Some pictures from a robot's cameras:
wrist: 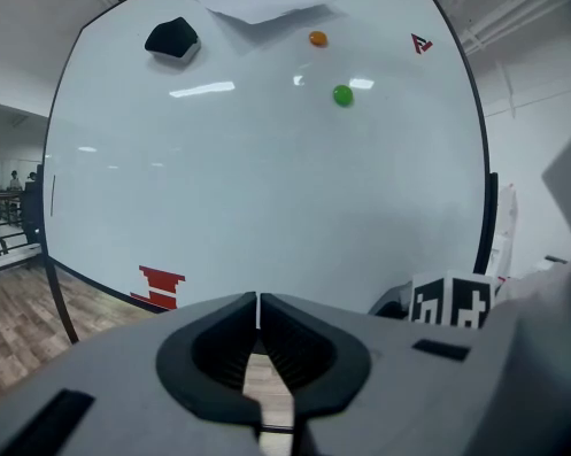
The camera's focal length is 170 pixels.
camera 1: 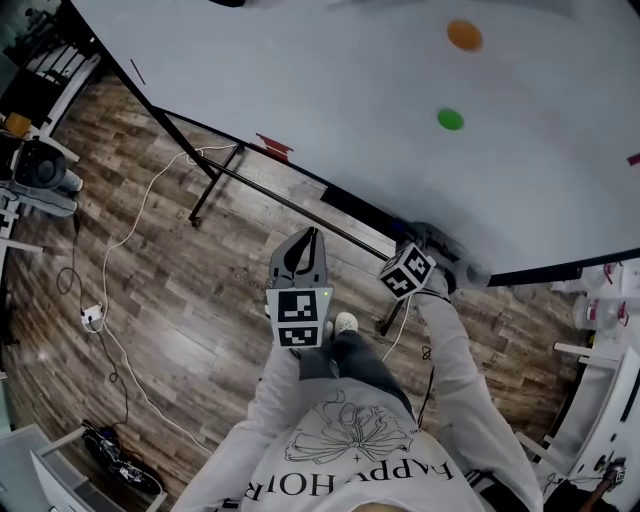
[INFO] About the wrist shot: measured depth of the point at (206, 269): 27.0 centimeters.
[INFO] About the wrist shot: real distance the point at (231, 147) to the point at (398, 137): 26.4 centimeters.
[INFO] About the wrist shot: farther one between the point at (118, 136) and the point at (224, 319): The point at (118, 136).
